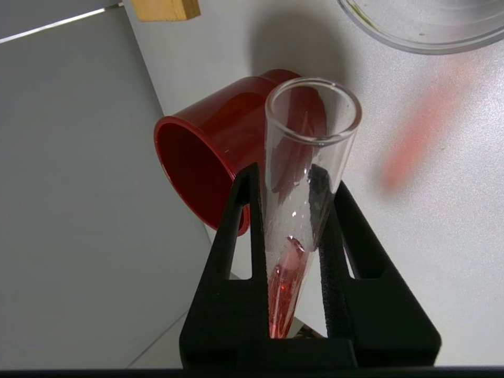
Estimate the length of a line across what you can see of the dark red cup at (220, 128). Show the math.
Physical span ~ 9.4 cm
Edges: (176, 190), (259, 75)
Span in the image = sqrt((259 - 176)**2 + (190 - 75)**2) = 142 px
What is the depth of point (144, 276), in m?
0.457
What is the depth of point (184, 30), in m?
0.279
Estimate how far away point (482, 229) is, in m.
0.193
